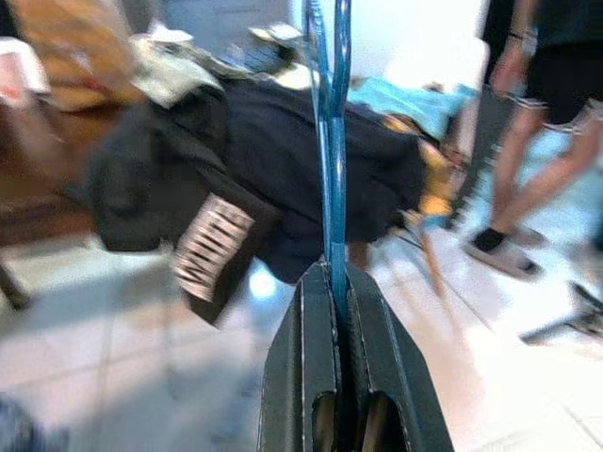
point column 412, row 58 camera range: 101.7 centimetres
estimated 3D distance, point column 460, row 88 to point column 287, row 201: 62.8 centimetres
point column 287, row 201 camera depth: 51.0 centimetres
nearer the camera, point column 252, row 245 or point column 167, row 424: point column 252, row 245
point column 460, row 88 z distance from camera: 90.4 centimetres
